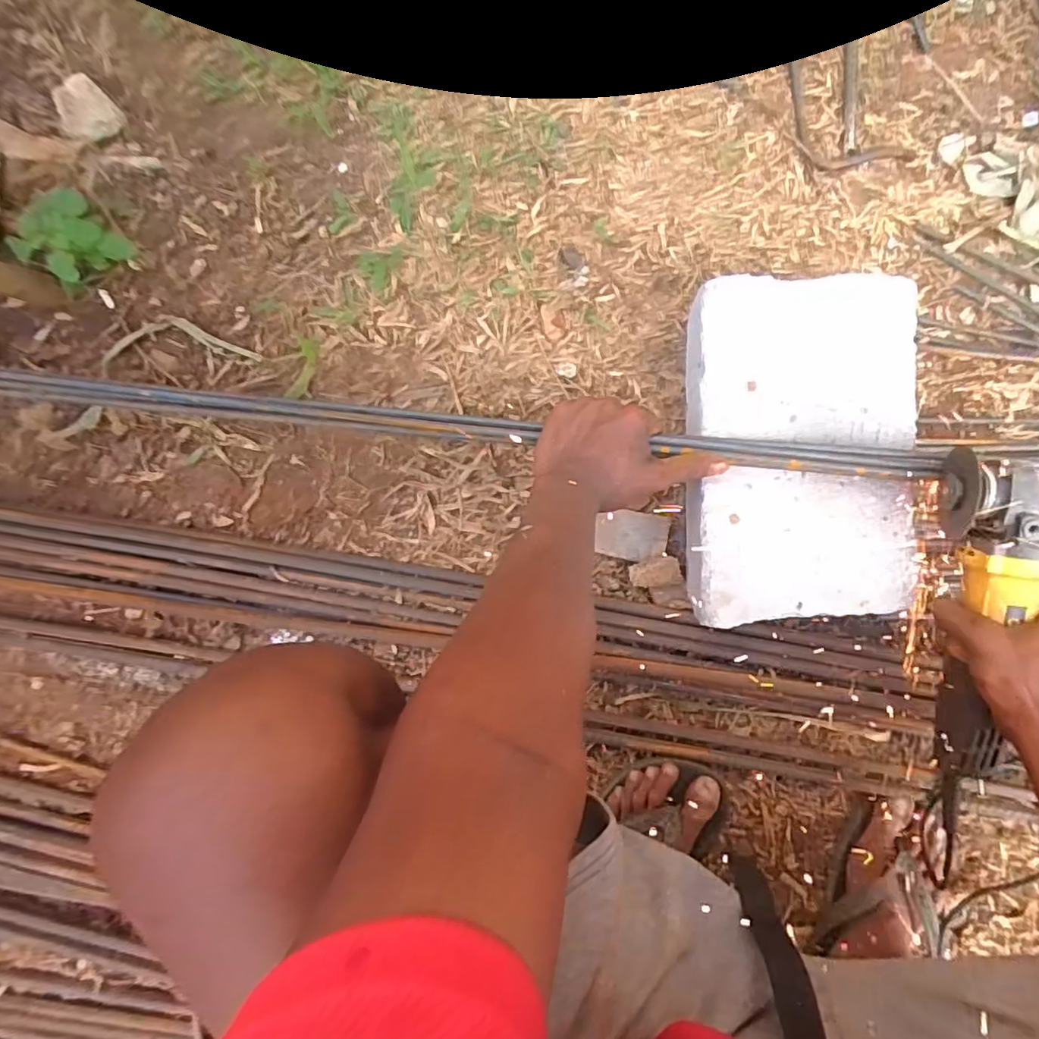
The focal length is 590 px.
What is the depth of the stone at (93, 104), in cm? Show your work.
Edge pixels: (64, 79), (117, 135)
Actual span ≈ 8.3 cm
Span in the image = √((117 - 64)² + (135 - 79)²) = 77 px
Depth = focal length · actual span / span in the image = 590 · 8.3 / 77 = 63.6 cm
